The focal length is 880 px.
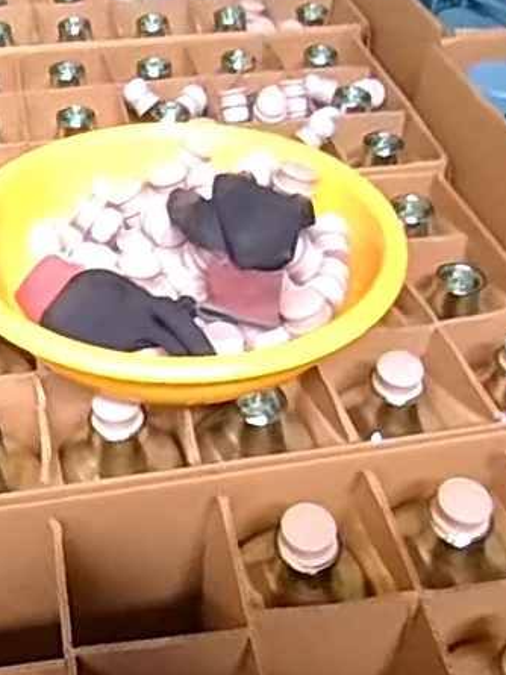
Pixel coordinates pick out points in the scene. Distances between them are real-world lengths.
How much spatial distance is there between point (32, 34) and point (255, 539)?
2.704 ft

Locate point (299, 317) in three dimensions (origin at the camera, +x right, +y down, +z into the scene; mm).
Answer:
(37, -17, 713)

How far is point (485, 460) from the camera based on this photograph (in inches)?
29.27

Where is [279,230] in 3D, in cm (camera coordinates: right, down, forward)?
(2.1, -8.5, 69.6)

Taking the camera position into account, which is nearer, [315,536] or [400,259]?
[315,536]

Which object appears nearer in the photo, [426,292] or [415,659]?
[415,659]

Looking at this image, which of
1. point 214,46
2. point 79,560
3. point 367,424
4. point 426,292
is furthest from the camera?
point 214,46

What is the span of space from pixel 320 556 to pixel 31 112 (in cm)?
66.3

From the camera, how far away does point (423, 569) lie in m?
0.668

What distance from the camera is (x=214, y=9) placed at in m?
1.262

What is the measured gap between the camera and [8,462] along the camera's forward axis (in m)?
0.704

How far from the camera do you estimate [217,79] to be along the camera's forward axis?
112.8 centimetres

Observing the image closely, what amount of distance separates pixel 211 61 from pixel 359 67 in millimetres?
200

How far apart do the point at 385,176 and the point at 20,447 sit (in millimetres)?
500

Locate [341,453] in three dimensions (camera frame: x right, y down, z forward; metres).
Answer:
(0.069, 0.090, 0.711)

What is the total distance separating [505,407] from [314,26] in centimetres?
68.8

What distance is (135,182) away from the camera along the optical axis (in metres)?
0.797

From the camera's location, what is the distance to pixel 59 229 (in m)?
0.782

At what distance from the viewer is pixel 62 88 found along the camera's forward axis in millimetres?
1073

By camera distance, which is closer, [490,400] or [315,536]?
[315,536]

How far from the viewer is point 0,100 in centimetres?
103.7

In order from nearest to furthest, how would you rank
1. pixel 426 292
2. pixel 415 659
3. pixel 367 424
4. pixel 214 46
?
pixel 415 659
pixel 367 424
pixel 426 292
pixel 214 46

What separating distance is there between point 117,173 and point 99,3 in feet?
1.808
